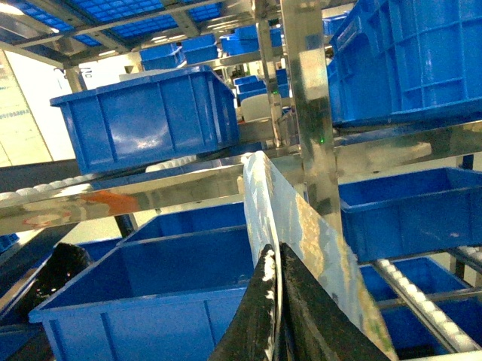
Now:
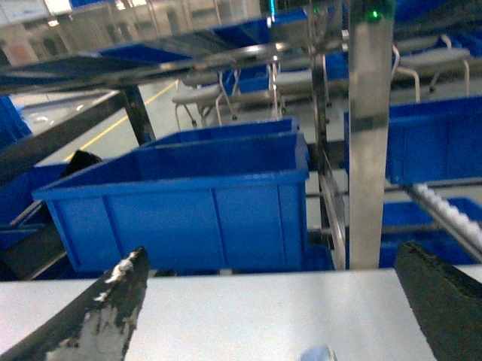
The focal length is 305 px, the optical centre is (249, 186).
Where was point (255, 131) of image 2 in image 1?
[232, 213]
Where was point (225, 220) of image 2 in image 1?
[217, 326]
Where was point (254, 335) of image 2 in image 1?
out of view
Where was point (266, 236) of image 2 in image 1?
hidden
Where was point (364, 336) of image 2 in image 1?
out of view
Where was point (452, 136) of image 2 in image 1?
[402, 216]
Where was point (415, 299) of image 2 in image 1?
on the gripper
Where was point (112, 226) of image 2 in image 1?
[109, 340]
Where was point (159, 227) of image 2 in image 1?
[155, 337]
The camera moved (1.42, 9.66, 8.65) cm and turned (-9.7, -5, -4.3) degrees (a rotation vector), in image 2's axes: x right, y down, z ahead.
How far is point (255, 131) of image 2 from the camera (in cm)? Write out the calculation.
Same point in image 1: (232, 213)
Lens distortion: small
Without the rotation = (232, 213) rotated by (9.7, 5, 4.3) degrees = (259, 161)
Parallax in y = 161 - 131 = 30 px
Pixels from centre = 161 - 186 = -25 px
Depth = (focal length * move down - pixels from centre * move ahead) / parallax = (305 * 9.66 - (-25) * 8.65) / 30 = (2946.3 - (-216.25)) / 30 = 3162.55 / 30 = 105.4 cm
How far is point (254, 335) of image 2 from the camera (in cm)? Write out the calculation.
Same point in image 1: out of view, so can't triangulate
Estimated depth ~ 35.0 cm
